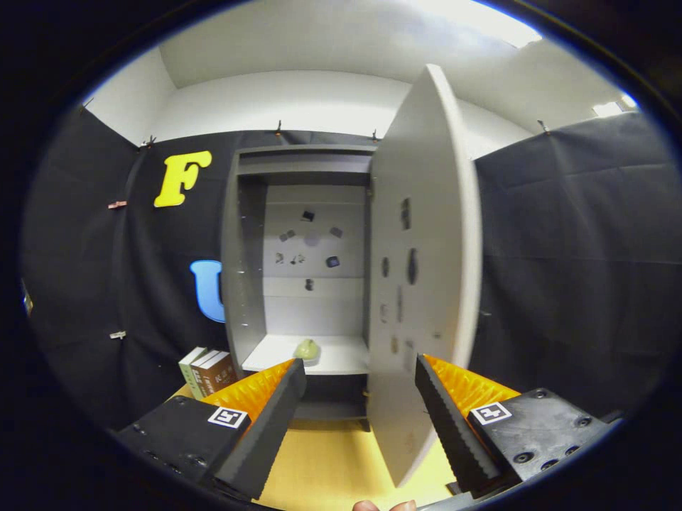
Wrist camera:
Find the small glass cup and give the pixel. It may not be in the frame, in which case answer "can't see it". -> can't see it
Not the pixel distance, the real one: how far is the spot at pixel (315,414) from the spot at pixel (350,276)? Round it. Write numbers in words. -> Fifty-four centimetres.
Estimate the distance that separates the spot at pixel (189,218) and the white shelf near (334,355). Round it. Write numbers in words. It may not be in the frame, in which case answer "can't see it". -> Eighty centimetres.
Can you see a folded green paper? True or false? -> False.
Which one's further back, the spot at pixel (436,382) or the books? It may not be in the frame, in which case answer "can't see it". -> The books.
